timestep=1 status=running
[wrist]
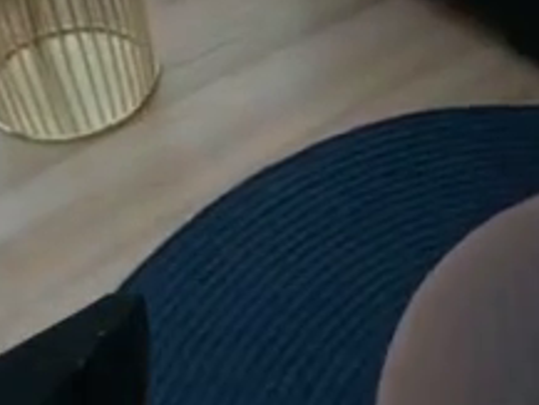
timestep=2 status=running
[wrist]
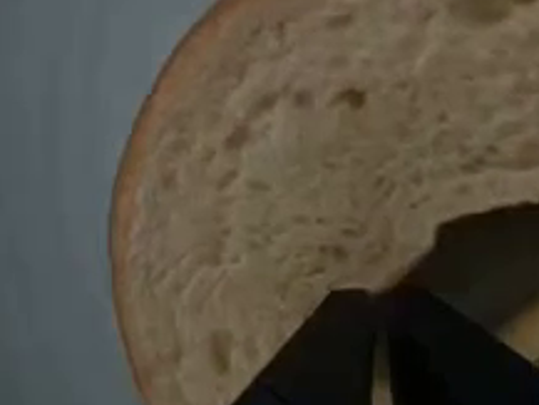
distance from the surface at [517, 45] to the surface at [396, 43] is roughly 1.3 centimeters
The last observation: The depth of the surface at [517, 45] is 8.6 centimeters.
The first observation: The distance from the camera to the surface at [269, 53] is 37.7 centimeters.
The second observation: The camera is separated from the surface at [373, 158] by 9.4 centimeters.
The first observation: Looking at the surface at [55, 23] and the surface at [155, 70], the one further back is the surface at [155, 70].
